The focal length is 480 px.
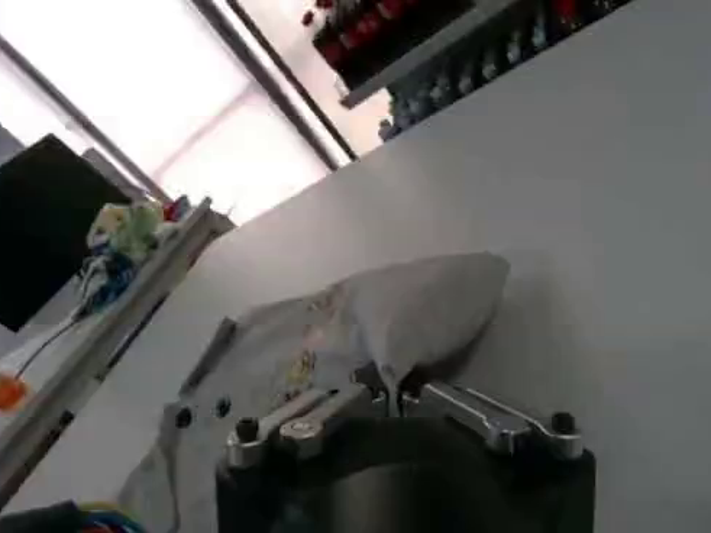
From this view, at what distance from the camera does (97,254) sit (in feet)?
4.361

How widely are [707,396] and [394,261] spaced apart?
0.781 ft

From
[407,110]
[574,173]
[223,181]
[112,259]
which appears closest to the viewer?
[574,173]

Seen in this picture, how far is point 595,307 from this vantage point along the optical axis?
0.213m

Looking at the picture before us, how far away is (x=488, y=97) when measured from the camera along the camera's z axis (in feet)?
1.582

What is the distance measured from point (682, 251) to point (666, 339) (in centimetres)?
4.7

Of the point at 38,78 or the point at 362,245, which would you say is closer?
the point at 362,245

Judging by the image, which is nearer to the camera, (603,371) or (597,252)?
(603,371)

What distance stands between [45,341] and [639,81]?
1604 mm

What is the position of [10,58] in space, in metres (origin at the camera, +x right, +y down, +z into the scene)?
(-1.851, -1.115, 2.666)

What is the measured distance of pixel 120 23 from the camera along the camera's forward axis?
2.326m

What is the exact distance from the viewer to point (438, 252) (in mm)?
336

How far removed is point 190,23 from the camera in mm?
2200

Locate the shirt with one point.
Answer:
(345,326)

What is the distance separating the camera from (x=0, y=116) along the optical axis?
9.910 ft

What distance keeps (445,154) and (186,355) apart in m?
0.351

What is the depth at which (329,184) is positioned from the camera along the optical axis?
0.637m

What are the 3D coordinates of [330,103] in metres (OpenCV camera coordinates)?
(-0.112, -0.752, 2.240)
